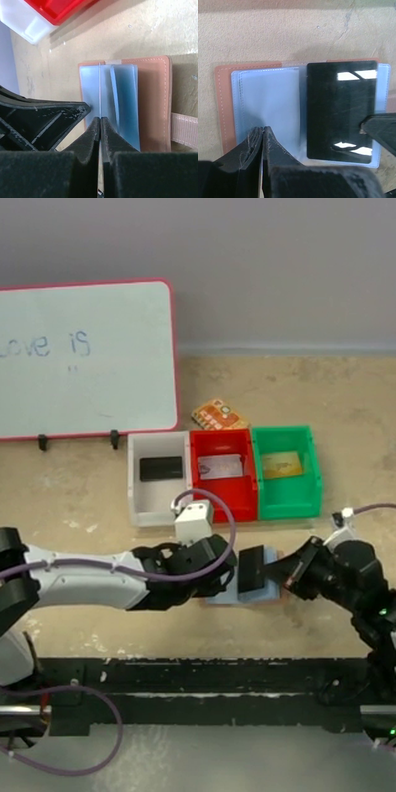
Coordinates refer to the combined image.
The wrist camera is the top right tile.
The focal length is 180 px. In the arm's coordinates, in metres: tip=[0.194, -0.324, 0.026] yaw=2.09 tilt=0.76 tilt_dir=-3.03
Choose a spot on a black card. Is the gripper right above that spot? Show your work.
Black card: pixel (341, 107)
Going straight down, the gripper lands at: (257, 125)
Error right in the picture ≈ 0.064 m
Error up in the picture ≈ 0.020 m
Picture right, in the arm's axes = (cos(yaw), sin(yaw)) = (cos(2.09), sin(2.09)) = (-0.496, 0.868)
Picture up, in the arm's axes = (-sin(yaw), cos(yaw)) = (-0.868, -0.496)
Move = error right × picture right + error up × picture up = 0.064 × (-0.496, 0.868) + 0.020 × (-0.868, -0.496) = (-0.049, 0.046) m
Goal = tip + move = (0.194, -0.324) + (-0.049, 0.046) = (0.145, -0.278) m
Length of the move = √((-0.049)² + 0.046²) = 0.067 m
Lined up (within 0.02 m)? 0.067 ≥ 0.02, so no
